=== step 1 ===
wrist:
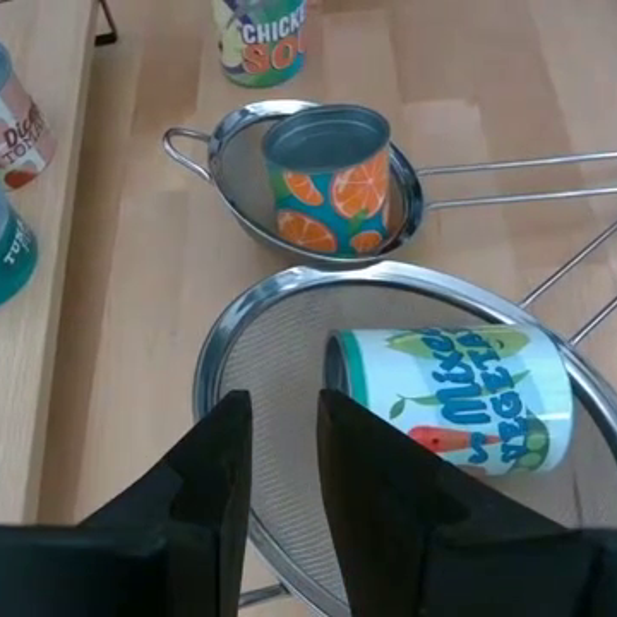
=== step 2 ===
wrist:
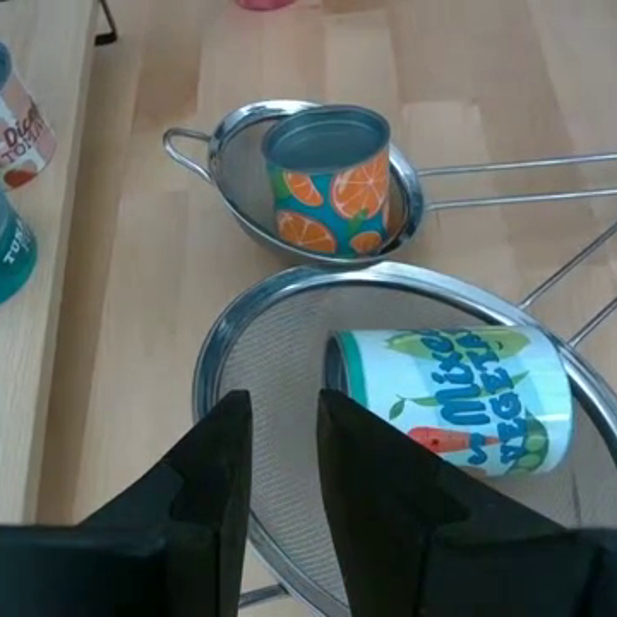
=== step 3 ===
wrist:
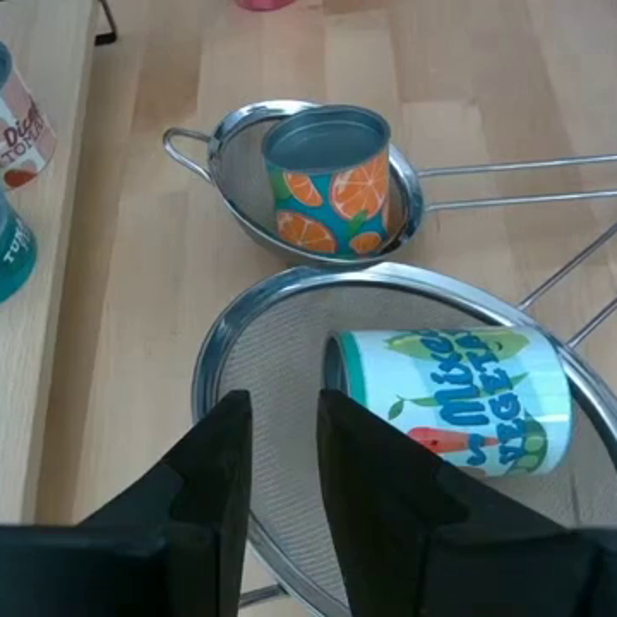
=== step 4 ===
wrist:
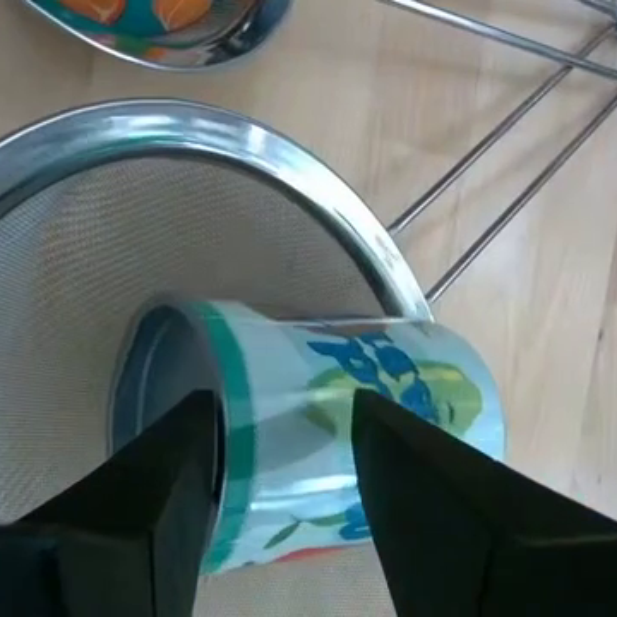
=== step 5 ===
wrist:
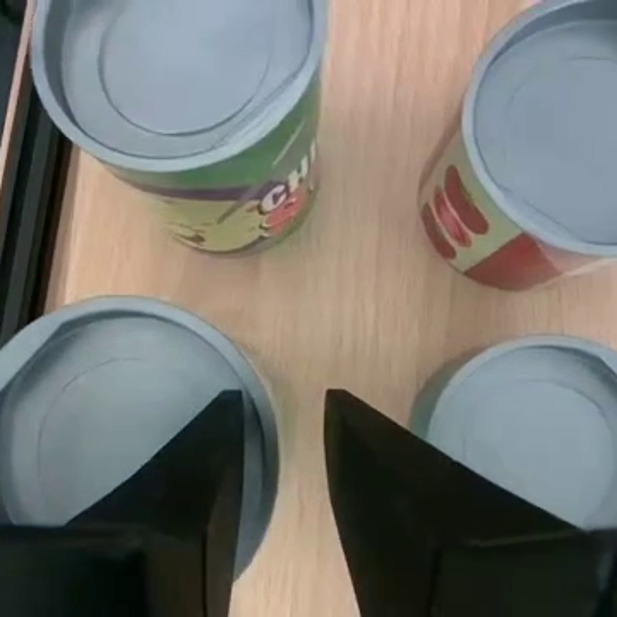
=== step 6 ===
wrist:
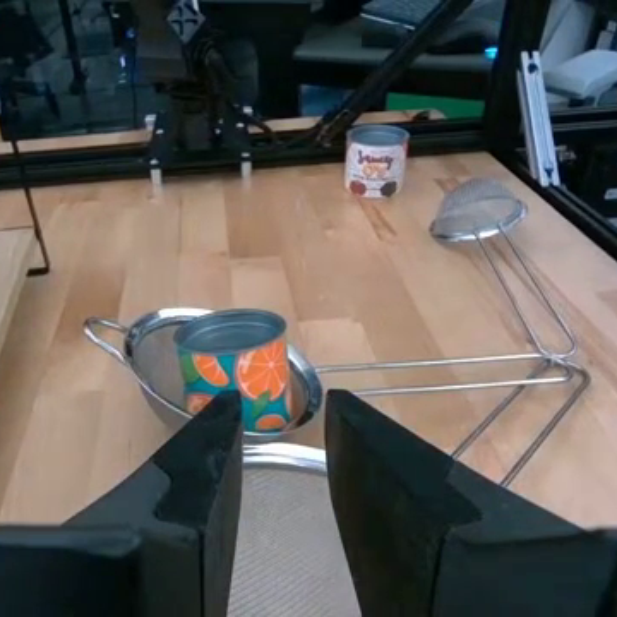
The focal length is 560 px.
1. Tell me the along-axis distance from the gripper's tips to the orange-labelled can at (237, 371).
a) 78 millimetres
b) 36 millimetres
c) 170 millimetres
c)
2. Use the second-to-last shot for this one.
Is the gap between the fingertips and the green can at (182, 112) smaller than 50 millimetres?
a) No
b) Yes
a)
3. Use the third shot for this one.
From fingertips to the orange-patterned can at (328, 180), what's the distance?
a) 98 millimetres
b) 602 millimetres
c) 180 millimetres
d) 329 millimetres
c)
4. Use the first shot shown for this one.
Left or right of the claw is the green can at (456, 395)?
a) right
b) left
a)
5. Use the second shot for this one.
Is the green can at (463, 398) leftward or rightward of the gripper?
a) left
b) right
b)
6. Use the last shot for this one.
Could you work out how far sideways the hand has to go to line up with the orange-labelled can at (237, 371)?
7 millimetres to the left
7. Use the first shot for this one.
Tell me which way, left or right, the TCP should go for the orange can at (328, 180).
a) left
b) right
b)
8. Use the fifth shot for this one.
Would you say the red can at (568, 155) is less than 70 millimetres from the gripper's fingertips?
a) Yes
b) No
b)
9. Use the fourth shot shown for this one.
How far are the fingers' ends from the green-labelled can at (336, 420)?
11 millimetres
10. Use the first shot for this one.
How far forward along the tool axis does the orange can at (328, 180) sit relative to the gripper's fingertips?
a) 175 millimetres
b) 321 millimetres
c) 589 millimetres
a)
